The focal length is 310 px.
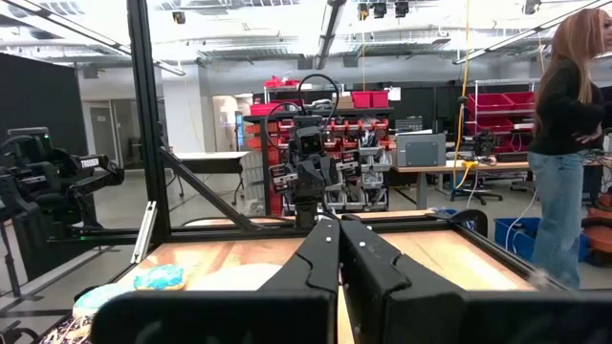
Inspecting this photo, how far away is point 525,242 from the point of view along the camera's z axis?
7.292 ft

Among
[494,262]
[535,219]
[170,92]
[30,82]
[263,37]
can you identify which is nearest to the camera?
[494,262]

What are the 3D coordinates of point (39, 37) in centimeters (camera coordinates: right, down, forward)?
(-370.2, -188.5, 427.2)

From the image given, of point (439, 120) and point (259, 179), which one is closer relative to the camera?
point (259, 179)

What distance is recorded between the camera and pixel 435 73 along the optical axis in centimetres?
470.4

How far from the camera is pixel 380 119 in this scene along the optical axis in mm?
2195

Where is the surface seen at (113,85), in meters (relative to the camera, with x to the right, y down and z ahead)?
(-3.028, -1.381, 4.819)

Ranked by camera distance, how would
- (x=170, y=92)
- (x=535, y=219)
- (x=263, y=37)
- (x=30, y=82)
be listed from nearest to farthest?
(x=30, y=82) < (x=535, y=219) < (x=263, y=37) < (x=170, y=92)

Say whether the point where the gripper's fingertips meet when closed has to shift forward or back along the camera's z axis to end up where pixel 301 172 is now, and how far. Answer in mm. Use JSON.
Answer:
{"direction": "forward", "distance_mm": 471}

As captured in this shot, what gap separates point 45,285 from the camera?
7.256 feet

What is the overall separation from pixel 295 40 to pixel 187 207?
2.774m

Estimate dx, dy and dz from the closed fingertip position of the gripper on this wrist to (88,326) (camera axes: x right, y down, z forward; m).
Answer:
(-0.308, 0.189, 0.310)

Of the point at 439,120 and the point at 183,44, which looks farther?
the point at 183,44

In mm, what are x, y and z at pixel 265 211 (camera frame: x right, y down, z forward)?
(-339, 306, 2526)

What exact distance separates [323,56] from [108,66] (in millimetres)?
3310

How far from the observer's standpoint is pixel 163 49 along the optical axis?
4653mm

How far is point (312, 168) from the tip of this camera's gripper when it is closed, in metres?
0.462

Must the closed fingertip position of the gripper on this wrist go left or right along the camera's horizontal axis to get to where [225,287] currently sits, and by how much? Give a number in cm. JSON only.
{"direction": "left", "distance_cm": 14.3}

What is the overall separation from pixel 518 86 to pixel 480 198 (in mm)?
2051

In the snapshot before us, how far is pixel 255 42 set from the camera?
443.3 cm

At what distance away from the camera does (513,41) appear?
4446mm

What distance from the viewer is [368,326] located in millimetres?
72

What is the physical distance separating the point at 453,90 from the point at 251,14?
2793 millimetres

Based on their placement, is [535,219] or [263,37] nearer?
[535,219]

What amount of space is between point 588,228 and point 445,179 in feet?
5.622

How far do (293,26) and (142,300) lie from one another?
15.039 feet

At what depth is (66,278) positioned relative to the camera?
7.610 feet
